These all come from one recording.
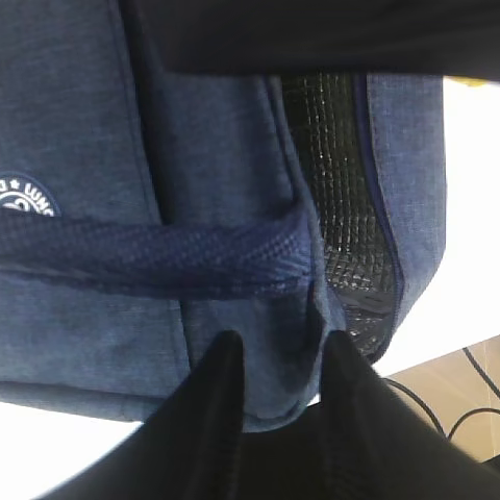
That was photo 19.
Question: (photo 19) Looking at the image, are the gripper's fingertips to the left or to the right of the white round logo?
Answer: right

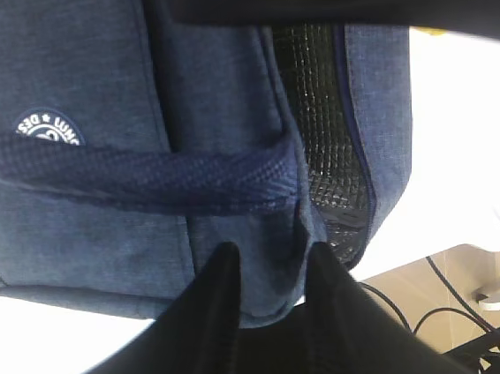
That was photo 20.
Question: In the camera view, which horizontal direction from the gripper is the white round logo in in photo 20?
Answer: left

